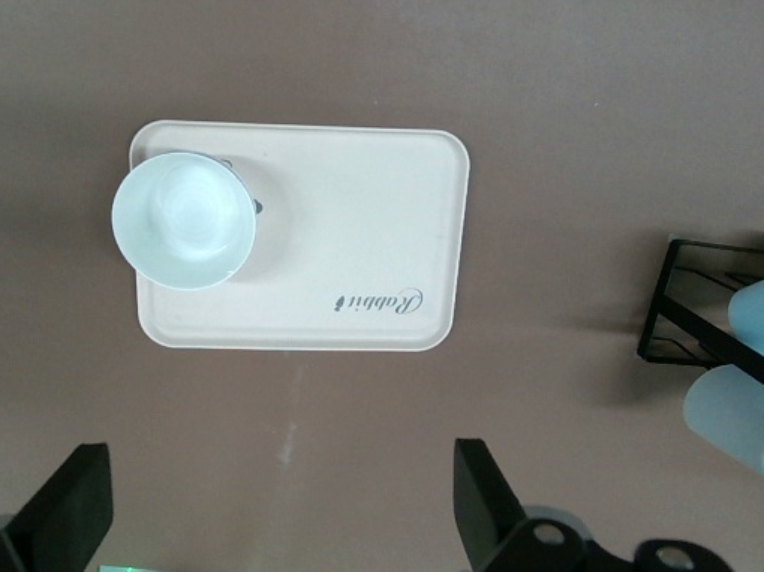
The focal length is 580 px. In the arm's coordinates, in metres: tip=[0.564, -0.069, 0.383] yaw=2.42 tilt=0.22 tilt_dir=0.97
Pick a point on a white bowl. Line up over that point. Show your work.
White bowl: at (183, 211)
Spot straight below the gripper: (298, 173)
Offset right in the picture ≈ -0.105 m
Offset up in the picture ≈ -0.029 m
Picture right, in the arm's axes = (cos(yaw), sin(yaw)) = (cos(2.42), sin(2.42)) = (-0.751, 0.661)
Picture up, in the arm's axes = (-sin(yaw), cos(yaw)) = (-0.661, -0.751)
Move = offset right * picture right + offset up * picture up = -0.105 * (-0.751, 0.661) + (-0.029) * (-0.661, -0.751) = (0.098, -0.048) m
New position = tip + move = (0.564, -0.069) + (0.098, -0.048) = (0.662, -0.117) m
Distance to move = sqrt(0.098^2 + (-0.048)^2) = 0.109 m
Lined up before moving (within 0.02 m)? 0.109 >= 0.02, so no
